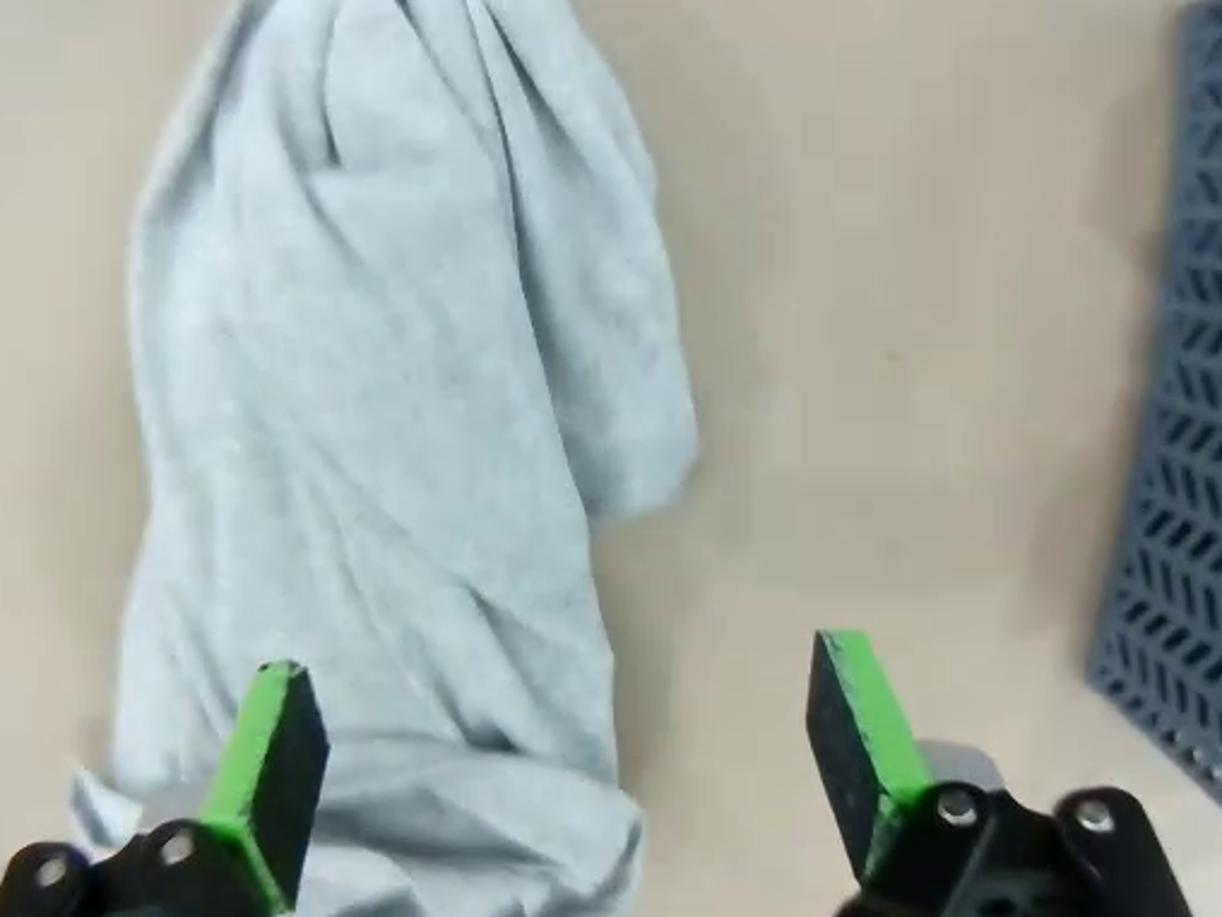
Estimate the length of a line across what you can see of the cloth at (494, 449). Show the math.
Actual size: about 13.8 cm
Edges: (141, 411), (687, 470)
Apparent size = sqrt((687 - 141)^2 + (470 - 411)^2) = 549 px
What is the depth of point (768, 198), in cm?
23.9
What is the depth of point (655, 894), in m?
0.294
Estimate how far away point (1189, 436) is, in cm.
26.0
